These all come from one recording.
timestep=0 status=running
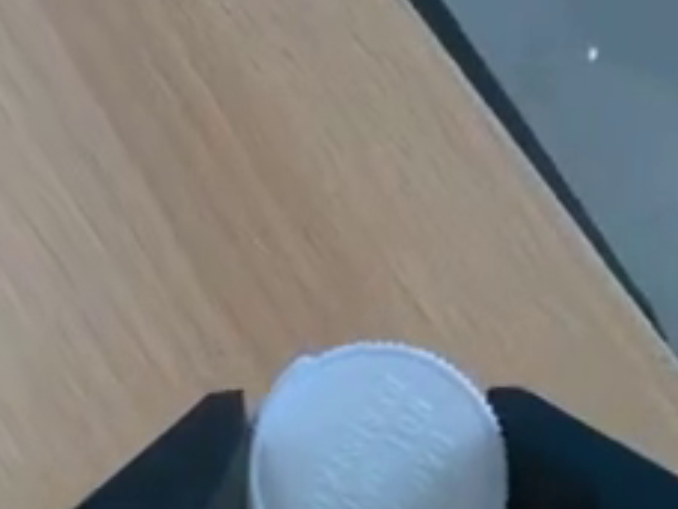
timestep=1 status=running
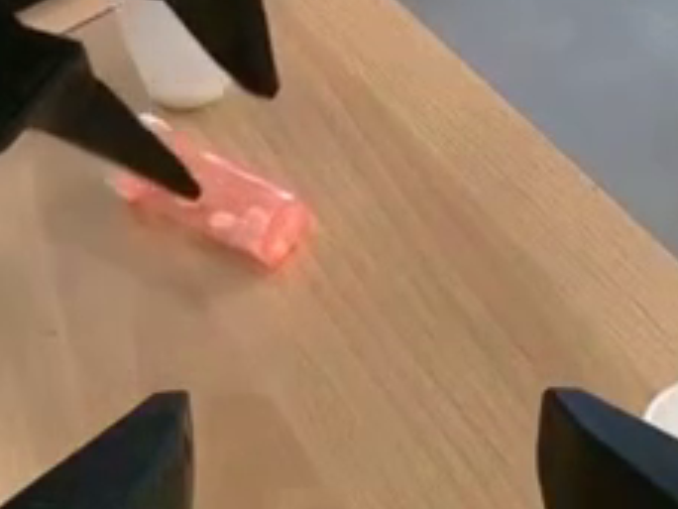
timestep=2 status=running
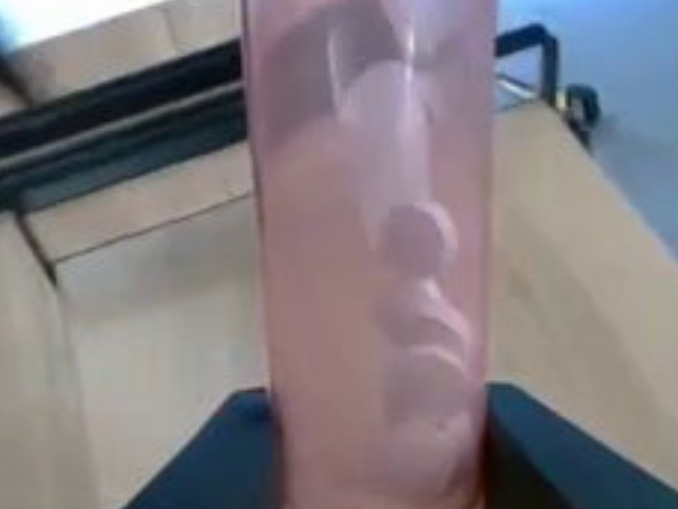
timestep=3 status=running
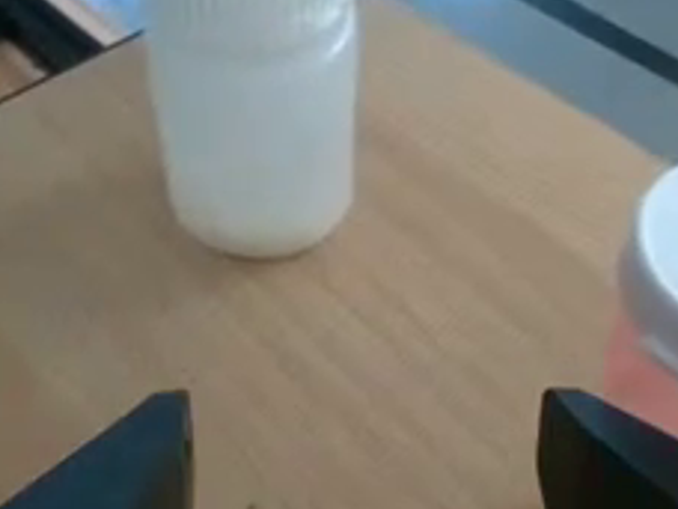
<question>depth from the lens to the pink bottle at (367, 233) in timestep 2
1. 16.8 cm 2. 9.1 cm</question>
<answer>2</answer>
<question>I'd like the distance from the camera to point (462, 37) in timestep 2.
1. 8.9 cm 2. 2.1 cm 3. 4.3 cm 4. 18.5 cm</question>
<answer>1</answer>
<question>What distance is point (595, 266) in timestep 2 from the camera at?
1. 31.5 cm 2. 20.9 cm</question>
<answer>1</answer>
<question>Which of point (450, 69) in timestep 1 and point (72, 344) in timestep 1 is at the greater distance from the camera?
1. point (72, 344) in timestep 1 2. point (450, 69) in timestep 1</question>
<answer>2</answer>
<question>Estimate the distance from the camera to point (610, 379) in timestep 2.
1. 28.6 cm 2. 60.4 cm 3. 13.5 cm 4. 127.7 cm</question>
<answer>1</answer>
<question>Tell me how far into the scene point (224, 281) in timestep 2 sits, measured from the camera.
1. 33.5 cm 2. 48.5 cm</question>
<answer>1</answer>
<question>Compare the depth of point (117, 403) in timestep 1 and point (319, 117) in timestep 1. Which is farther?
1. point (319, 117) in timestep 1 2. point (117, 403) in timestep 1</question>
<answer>1</answer>
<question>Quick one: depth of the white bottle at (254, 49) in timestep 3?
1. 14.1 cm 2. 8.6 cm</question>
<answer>1</answer>
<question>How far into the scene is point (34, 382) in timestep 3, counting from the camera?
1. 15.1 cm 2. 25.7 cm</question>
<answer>1</answer>
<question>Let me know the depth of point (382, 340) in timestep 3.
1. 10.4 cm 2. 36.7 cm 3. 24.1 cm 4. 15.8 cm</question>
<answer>4</answer>
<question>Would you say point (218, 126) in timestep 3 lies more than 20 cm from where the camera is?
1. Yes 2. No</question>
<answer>2</answer>
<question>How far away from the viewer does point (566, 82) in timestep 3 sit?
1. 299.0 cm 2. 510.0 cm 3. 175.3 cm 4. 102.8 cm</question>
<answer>3</answer>
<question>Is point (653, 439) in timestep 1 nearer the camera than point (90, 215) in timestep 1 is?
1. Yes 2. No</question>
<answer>1</answer>
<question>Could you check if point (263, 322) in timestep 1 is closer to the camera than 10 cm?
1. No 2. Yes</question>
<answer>1</answer>
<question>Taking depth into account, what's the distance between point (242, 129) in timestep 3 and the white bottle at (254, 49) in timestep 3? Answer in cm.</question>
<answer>1.4 cm.</answer>
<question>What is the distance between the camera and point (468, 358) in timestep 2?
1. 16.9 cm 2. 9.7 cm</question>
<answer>2</answer>
